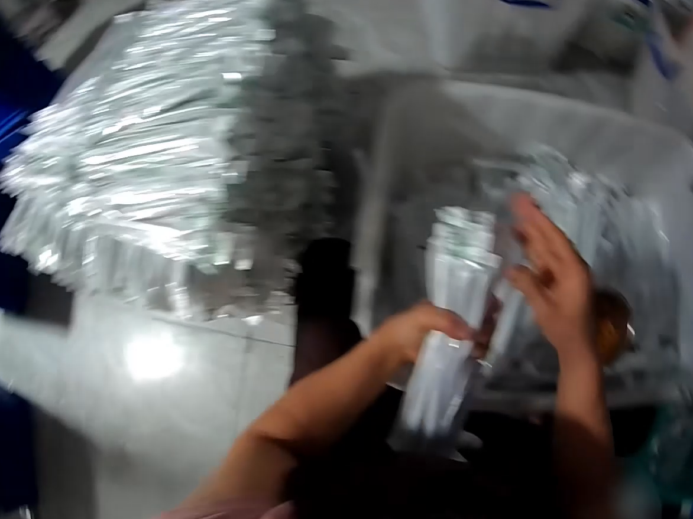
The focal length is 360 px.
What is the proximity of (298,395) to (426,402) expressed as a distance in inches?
5.02

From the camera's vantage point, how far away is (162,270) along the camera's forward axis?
37.5cm

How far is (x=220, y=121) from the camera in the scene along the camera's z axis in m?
0.337

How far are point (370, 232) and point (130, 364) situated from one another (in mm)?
895

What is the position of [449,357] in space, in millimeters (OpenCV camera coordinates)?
(96, 91, 320)

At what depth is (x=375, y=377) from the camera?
1.135ft

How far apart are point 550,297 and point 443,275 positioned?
0.097 metres

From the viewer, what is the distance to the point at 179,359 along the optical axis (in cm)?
92.8

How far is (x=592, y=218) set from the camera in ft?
1.857

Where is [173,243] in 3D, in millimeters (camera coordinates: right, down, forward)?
(-176, -16, 340)

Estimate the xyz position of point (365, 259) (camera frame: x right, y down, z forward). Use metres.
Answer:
(0.026, 0.000, 0.511)

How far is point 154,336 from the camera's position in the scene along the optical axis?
96.5 cm

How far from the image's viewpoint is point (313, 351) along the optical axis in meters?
0.466

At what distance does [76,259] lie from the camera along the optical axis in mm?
443

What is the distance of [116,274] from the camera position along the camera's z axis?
15.50 inches
